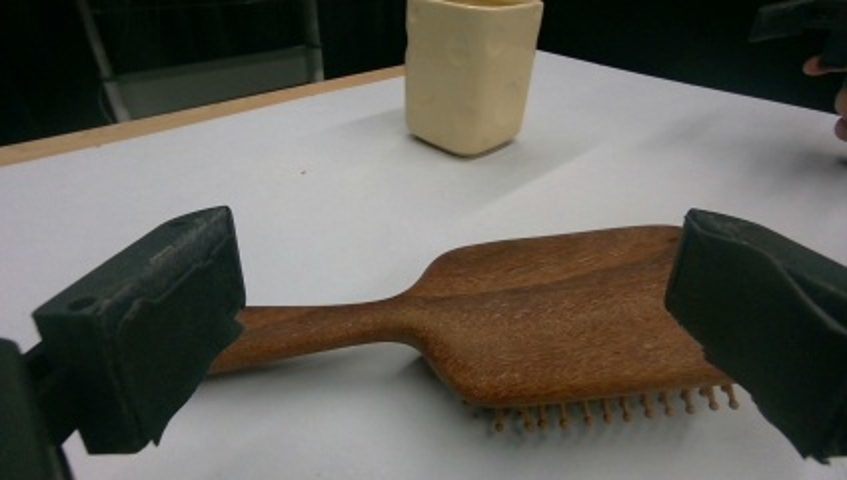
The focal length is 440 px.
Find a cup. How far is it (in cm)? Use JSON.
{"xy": [472, 35], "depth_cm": 29.4}
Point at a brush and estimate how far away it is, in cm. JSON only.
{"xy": [534, 319], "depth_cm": 15.4}
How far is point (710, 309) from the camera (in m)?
0.076
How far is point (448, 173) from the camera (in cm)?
33.4
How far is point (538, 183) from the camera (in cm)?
32.6
